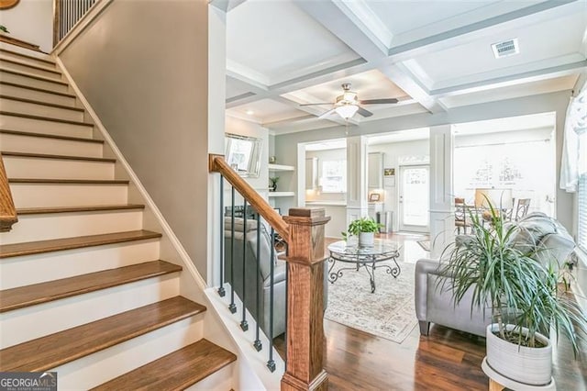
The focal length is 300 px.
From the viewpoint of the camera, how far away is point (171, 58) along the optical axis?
1990 mm

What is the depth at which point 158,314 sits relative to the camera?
156 centimetres

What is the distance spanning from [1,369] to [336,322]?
89.6 inches

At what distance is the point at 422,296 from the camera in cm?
254

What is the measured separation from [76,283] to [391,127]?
18.4 ft

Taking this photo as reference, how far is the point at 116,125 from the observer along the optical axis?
8.36 ft

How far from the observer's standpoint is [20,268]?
1.45m

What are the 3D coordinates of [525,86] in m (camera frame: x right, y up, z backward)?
(3.39, 1.59, -4.33)

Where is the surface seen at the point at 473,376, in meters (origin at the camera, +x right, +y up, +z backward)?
(1.19, -1.19, -1.95)

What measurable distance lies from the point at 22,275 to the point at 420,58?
13.4 ft

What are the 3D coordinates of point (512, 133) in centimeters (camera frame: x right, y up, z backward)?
(534, 151, -723)

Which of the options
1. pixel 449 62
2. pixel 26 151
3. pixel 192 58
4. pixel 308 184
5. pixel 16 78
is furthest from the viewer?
pixel 308 184

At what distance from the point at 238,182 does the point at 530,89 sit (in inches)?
196

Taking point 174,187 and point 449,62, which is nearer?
point 174,187

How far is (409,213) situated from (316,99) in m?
5.25

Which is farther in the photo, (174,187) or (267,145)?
(267,145)

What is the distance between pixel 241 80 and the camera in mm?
3883

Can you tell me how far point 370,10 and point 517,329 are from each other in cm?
260

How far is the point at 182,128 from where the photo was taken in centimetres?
191

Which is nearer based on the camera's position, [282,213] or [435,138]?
[435,138]

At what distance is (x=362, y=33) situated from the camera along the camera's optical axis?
2.66 meters

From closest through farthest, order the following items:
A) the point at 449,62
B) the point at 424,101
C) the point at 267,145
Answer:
the point at 449,62 → the point at 424,101 → the point at 267,145

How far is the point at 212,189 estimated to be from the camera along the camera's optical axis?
1727 millimetres
